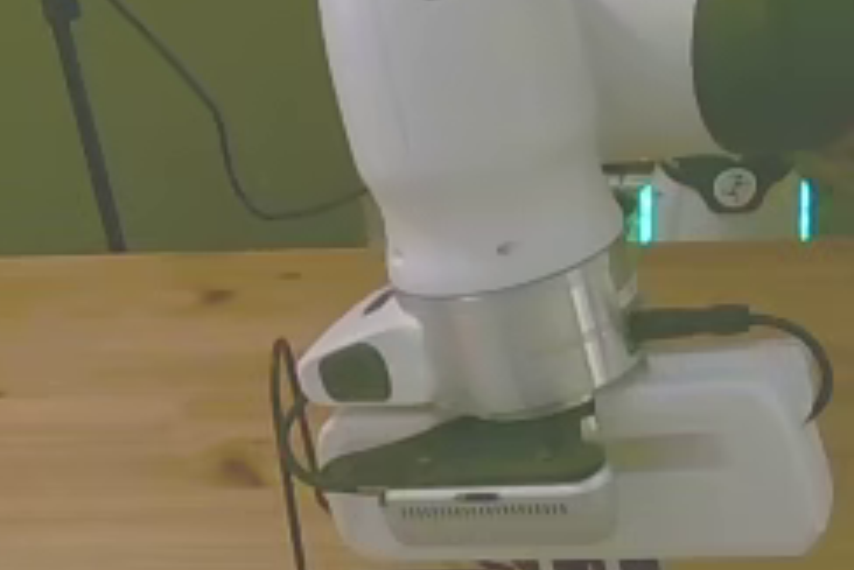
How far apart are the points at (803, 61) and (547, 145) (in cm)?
9.3
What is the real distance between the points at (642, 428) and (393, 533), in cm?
12.2
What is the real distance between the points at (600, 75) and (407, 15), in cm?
9.3
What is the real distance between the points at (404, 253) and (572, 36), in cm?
9.2
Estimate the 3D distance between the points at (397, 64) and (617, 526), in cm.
19.0
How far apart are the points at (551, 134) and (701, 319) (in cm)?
8.6
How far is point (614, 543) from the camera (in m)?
0.51
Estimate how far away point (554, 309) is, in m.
0.46
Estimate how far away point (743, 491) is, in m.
0.48
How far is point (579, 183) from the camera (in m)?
0.46
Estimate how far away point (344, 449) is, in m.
0.53
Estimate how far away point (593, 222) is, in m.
0.46
